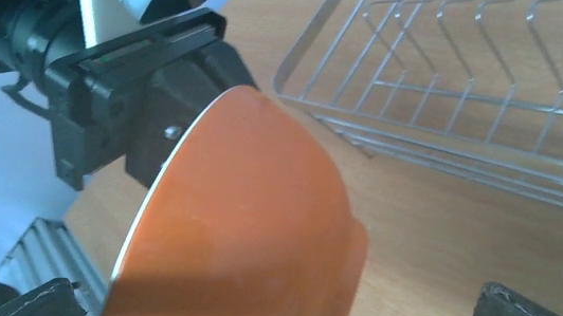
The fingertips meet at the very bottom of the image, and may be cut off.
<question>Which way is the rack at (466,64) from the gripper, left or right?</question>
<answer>right</answer>
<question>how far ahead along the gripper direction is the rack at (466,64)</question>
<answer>roughly 28.1 cm</answer>
